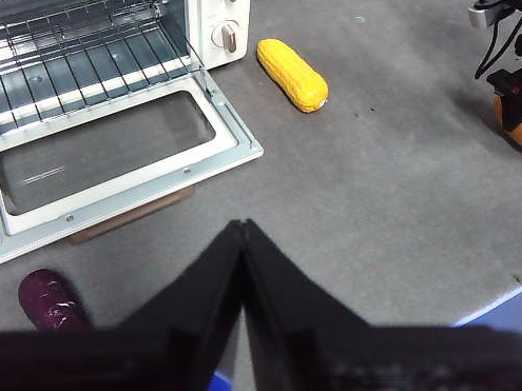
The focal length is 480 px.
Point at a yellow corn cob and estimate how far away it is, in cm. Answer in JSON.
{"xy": [300, 80], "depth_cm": 58.8}
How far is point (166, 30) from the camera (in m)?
0.627
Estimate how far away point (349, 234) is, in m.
0.509
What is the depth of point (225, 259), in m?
0.104
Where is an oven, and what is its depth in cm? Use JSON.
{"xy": [65, 35], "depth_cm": 61.8}
